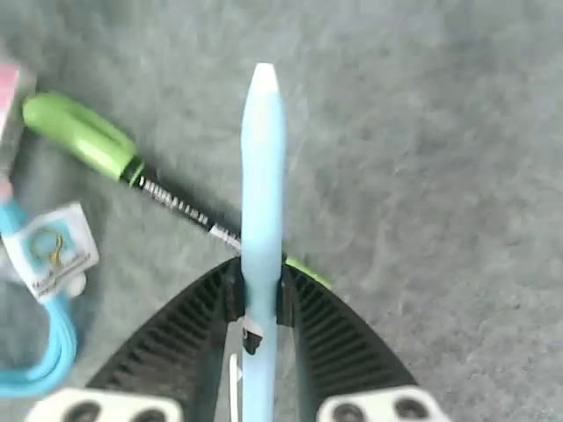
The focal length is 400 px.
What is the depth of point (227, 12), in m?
0.168
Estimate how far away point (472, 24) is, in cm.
18.5
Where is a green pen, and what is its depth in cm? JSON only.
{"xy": [63, 120], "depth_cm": 15.3}
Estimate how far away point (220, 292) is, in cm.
11.3
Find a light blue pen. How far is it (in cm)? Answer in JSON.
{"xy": [262, 132], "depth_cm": 10.0}
